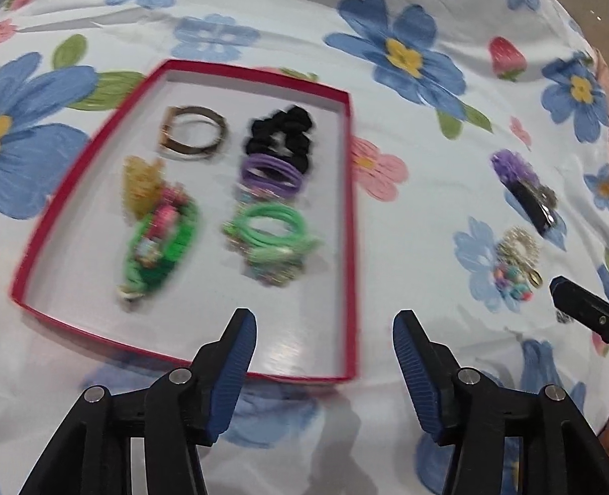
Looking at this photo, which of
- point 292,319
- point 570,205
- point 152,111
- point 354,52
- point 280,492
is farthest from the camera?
point 570,205

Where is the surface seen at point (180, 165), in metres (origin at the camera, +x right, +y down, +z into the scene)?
(-0.102, -0.065, 0.231)

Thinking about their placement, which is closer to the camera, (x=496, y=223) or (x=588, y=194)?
(x=496, y=223)

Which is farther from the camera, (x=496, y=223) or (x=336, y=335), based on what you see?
(x=496, y=223)

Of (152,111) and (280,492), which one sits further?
(152,111)

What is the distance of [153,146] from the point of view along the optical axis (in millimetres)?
234

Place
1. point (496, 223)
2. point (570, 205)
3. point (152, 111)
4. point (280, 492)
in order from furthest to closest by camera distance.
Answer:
point (570, 205), point (496, 223), point (152, 111), point (280, 492)

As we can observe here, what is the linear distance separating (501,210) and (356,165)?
205 millimetres

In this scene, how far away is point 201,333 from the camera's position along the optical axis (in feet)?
0.56

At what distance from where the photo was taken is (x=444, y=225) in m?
0.28

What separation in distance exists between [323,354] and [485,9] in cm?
68.1

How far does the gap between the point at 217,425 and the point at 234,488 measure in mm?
71

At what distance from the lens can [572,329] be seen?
0.27 metres

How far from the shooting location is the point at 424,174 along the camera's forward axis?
1.010 feet

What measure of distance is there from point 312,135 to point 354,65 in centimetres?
17.4

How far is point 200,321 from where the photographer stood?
176 millimetres

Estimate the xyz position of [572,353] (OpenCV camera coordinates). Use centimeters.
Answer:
(30.0, 12.5, 23.8)

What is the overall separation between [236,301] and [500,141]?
0.51 meters

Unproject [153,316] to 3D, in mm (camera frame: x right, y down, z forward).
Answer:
(-92, 42, 169)

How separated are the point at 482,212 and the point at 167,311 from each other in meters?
0.33

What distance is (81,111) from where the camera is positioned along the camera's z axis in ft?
0.70

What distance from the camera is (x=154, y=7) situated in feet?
0.93

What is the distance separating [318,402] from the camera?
0.496 feet
